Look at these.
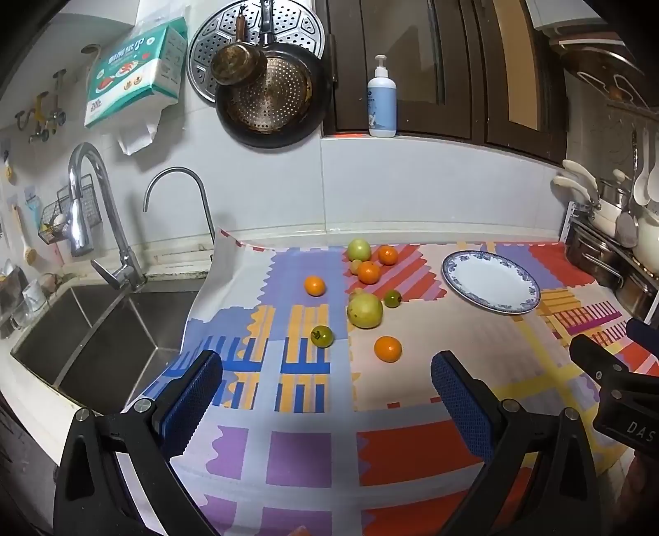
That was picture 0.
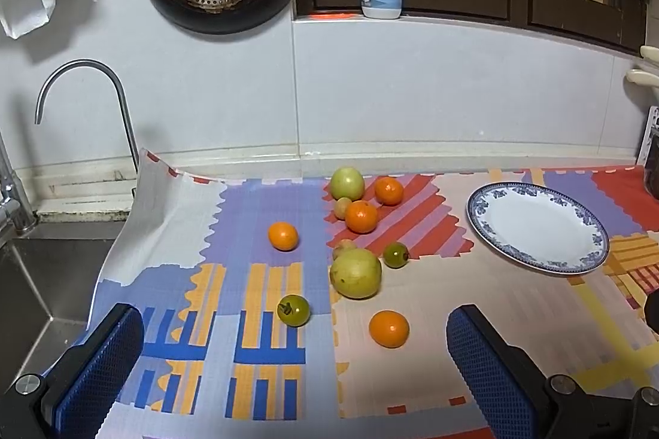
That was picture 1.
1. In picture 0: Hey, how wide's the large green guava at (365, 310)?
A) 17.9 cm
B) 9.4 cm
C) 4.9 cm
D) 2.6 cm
C
